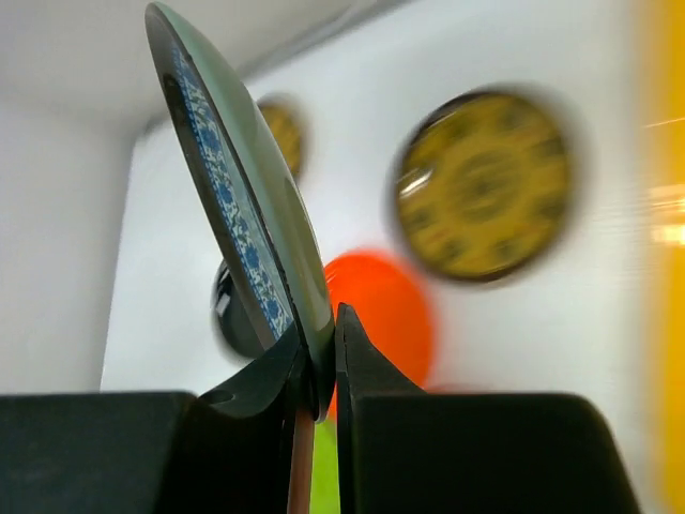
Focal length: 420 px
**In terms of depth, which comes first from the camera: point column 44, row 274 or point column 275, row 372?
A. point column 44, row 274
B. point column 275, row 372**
B

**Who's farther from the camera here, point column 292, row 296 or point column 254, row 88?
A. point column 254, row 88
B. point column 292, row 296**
A

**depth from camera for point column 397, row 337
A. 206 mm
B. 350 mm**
B

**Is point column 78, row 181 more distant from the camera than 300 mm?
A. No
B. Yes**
B

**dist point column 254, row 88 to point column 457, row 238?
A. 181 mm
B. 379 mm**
B

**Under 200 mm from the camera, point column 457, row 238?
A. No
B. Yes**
A

